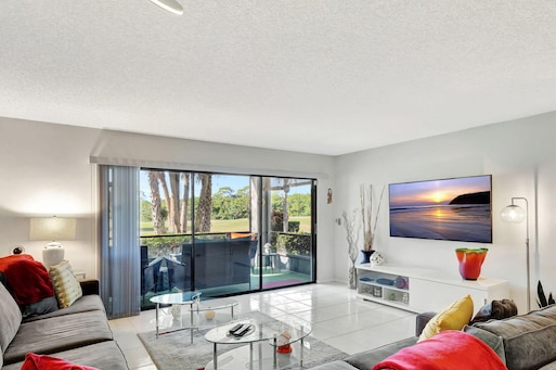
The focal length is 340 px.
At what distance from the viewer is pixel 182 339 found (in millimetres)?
3466

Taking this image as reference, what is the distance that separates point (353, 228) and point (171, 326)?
3.59 meters

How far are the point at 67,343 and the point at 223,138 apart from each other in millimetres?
3282

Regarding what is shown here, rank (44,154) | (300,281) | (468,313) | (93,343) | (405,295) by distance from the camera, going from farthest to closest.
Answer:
(300,281) → (405,295) → (44,154) → (93,343) → (468,313)

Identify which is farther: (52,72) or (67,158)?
(67,158)

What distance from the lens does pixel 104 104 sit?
338 centimetres

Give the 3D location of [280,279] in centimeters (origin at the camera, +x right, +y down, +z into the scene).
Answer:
(3, 170, 609)

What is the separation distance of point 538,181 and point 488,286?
4.26 feet

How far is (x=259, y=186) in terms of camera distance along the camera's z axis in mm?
5819

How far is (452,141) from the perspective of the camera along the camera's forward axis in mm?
4738

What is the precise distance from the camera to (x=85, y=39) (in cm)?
213

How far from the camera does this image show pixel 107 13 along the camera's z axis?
186 centimetres

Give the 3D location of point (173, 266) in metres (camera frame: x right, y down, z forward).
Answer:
(-1.54, 1.20, 4.94)

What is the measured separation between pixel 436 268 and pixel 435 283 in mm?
562

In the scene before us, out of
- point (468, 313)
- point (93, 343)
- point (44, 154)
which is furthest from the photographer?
point (44, 154)

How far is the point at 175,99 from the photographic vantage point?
3.24 m

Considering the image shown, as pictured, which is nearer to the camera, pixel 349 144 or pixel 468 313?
pixel 468 313

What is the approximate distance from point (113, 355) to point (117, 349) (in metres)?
0.13

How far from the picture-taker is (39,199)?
156 inches

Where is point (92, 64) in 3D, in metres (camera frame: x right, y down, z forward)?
(-1.36, -0.88, 2.48)

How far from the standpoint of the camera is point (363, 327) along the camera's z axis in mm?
3987

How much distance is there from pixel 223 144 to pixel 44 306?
3203 millimetres

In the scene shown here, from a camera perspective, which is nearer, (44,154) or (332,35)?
(332,35)
